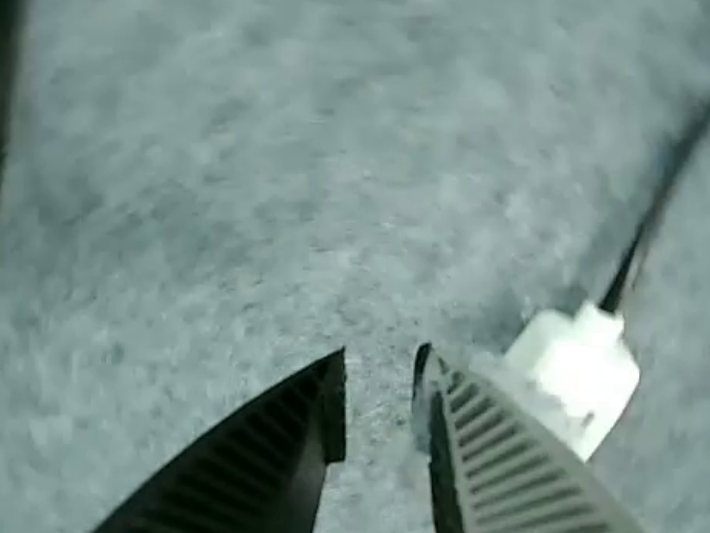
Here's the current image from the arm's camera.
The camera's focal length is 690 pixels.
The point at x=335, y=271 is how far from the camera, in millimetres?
Roughly 179 mm.
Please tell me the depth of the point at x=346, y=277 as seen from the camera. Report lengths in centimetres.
That's 18.0 cm.
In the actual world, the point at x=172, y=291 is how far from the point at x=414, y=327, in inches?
The distance is about 2.5 in.
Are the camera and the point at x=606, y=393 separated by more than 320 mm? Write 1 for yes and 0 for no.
0
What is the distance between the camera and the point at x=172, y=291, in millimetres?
That's 183 mm.
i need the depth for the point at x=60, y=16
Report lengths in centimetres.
I'd say 15.2 cm.
